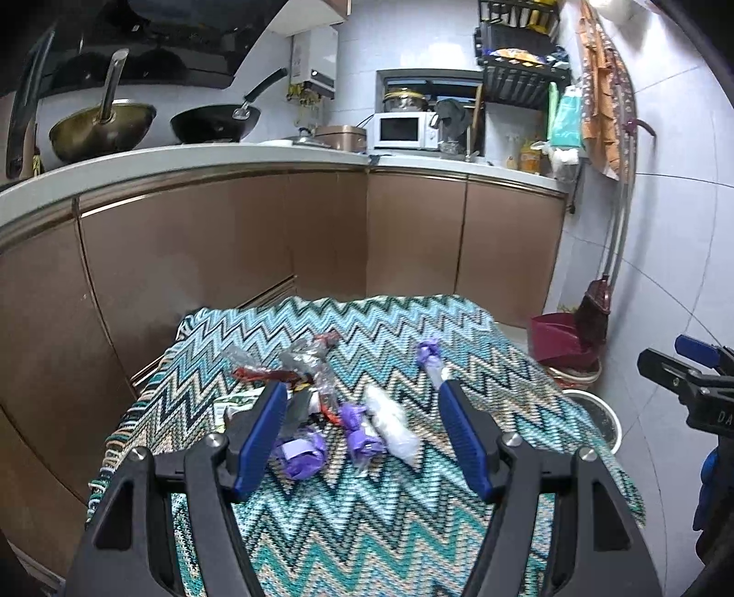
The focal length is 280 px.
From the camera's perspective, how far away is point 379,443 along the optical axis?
9.89 inches

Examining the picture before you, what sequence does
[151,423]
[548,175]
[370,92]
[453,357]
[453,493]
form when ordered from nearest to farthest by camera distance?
[453,493] < [151,423] < [453,357] < [548,175] < [370,92]

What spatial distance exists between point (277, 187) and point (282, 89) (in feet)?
3.591

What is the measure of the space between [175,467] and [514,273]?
4.338ft

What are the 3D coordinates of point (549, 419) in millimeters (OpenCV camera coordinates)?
(241, 143, 286)

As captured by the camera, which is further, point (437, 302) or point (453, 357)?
point (437, 302)

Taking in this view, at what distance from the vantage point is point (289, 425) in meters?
0.236

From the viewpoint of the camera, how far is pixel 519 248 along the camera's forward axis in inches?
42.57

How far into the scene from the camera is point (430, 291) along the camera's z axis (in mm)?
1340

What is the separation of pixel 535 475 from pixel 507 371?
14.39 inches

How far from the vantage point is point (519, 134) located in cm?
124.0

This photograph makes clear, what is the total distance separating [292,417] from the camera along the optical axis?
0.238 metres

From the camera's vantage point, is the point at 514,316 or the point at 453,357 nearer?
the point at 453,357

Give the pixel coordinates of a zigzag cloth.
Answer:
(348, 527)

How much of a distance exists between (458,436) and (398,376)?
0.962 ft

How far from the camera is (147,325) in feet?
1.322

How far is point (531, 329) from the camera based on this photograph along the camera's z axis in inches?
32.13

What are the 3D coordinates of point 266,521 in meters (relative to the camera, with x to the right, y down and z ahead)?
(-0.086, 0.189, 0.188)
